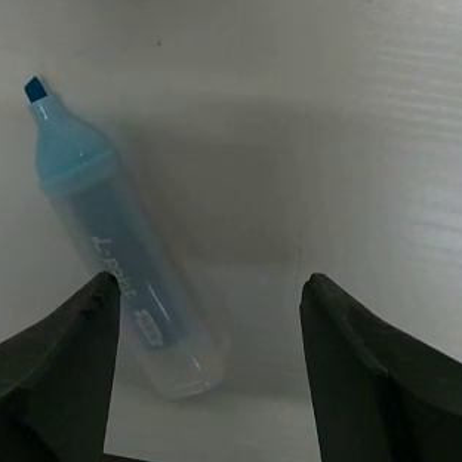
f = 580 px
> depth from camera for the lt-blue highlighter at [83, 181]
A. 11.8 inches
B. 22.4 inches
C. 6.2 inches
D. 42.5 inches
C
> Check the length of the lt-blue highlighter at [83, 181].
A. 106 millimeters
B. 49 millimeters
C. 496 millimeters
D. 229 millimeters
A
